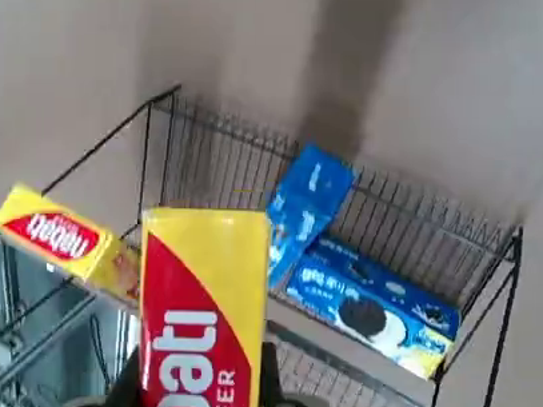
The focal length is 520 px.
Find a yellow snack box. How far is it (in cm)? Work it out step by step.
Position in the image: (39, 224)
Opposite edges: (61, 267), (87, 219)
Apparent size = √((87 - 61)² + (267 - 219)²) = 55 px
Real size ≈ 3.8 cm
Depth = focal length × real size / apparent size = 520 × 3.8 / 55 = 35.9 cm
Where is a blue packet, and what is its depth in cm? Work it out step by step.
Position in the image: (311, 191)
Opposite edges: (272, 201), (319, 233)
Apparent size = √((319 - 272)² + (233 - 201)²) = 57 px
Real size ≈ 5.1 cm
Depth = focal length × real size / apparent size = 520 × 5.1 / 57 = 46.5 cm
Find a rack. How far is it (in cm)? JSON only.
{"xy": [208, 158], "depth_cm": 62.9}
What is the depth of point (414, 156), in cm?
50.9
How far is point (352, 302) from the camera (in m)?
0.539
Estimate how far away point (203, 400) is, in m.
0.121
